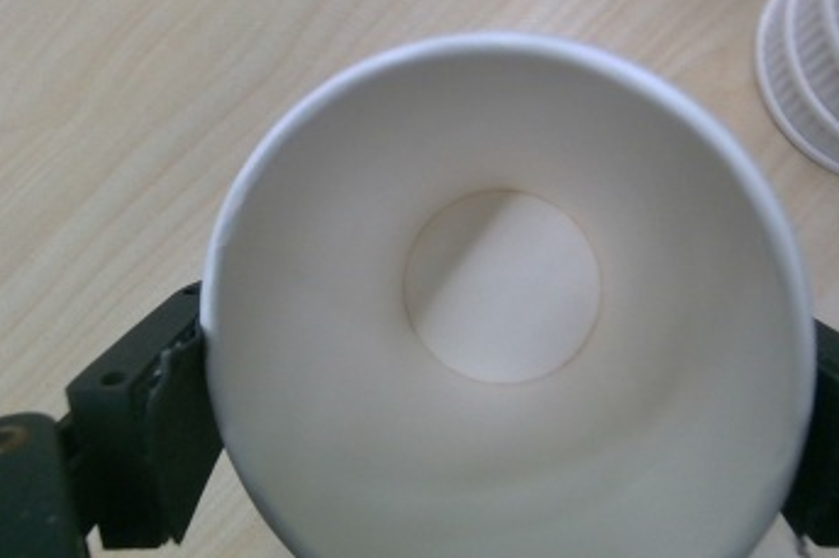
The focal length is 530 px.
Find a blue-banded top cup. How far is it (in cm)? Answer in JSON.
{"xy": [508, 310], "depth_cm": 13.8}
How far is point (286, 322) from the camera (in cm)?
8.8
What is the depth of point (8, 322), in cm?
17.8
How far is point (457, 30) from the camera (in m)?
0.172
